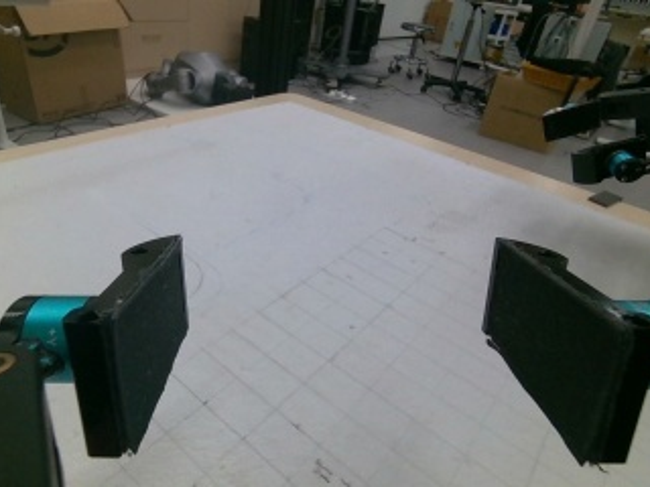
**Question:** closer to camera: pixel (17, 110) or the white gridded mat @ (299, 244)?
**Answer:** white gridded mat @ (299, 244)

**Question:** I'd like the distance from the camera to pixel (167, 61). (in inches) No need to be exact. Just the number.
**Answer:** 97

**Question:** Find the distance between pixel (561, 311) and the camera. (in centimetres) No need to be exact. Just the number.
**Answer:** 8

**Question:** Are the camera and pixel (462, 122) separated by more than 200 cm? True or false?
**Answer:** true

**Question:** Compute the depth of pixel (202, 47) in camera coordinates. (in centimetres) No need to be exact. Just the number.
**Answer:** 292

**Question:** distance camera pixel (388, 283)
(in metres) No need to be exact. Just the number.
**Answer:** 0.28

